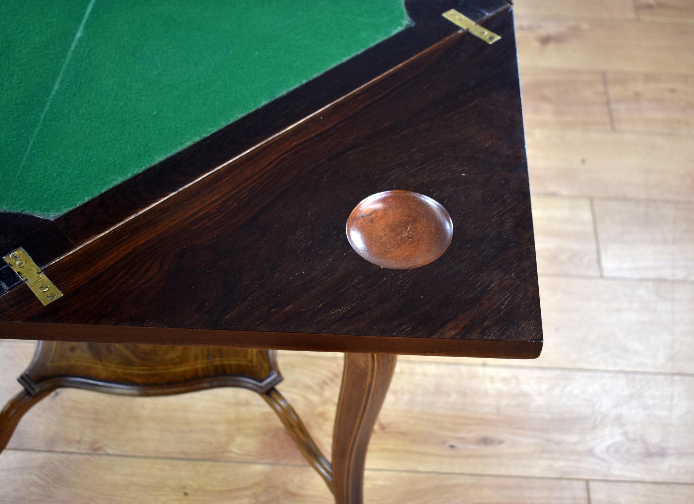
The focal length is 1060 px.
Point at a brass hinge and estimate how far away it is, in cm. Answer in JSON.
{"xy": [470, 26], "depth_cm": 94.6}
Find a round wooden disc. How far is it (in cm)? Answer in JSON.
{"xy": [400, 229], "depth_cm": 80.2}
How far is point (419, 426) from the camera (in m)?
1.133
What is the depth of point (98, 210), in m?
0.810
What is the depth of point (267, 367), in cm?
101.5
